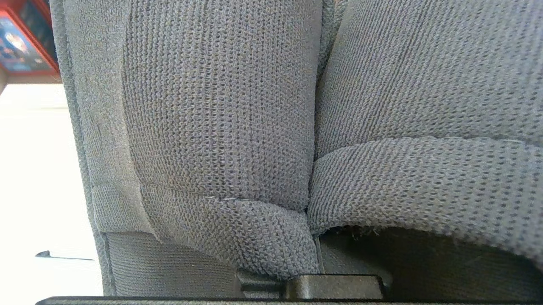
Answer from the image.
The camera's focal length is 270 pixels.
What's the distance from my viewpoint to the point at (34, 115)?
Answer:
75.2 cm
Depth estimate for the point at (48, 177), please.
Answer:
69.9 cm
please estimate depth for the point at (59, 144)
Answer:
72.8 cm
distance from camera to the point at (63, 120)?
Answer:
74.4 cm
